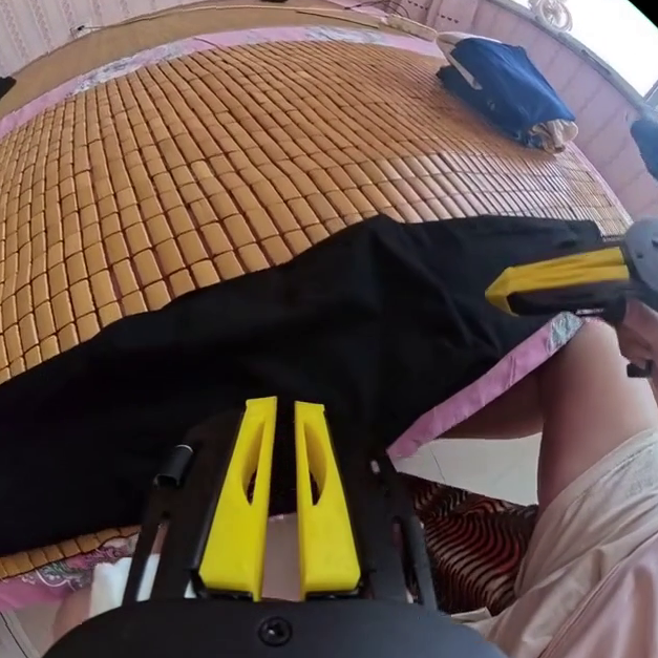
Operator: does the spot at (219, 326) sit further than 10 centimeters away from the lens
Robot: Yes
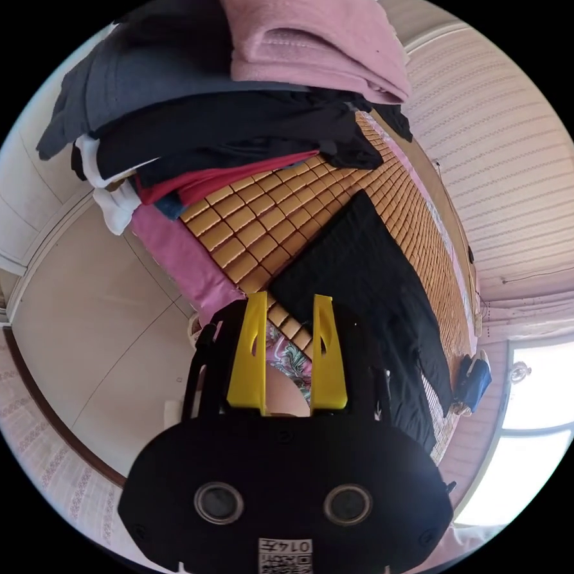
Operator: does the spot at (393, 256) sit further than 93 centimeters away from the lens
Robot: No
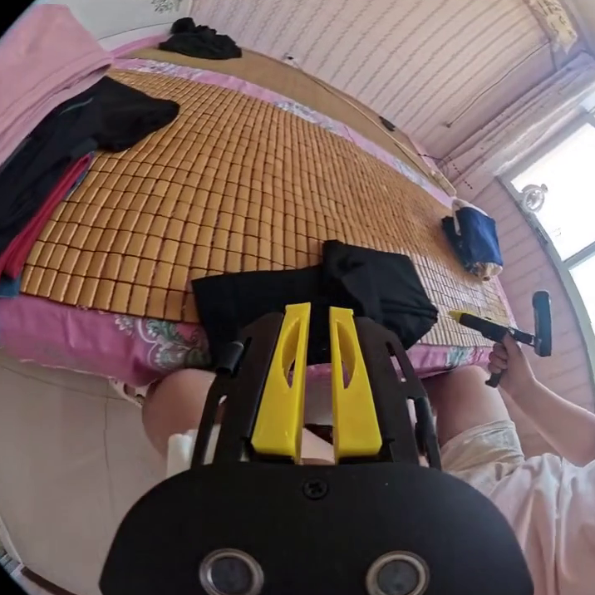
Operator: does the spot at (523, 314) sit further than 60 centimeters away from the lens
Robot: Yes
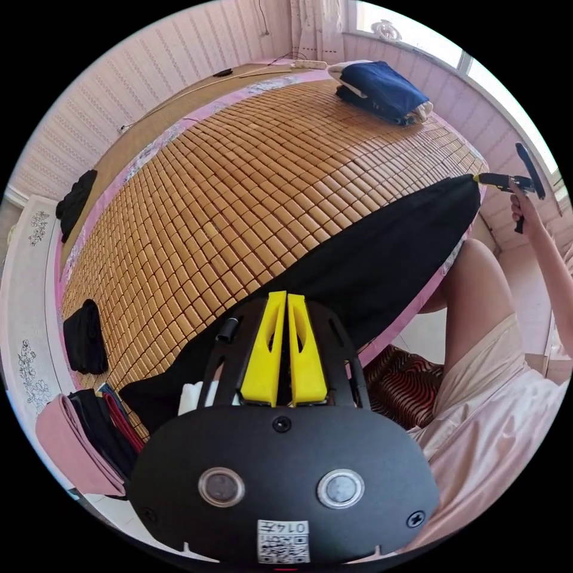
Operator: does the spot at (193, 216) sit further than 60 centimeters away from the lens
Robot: No
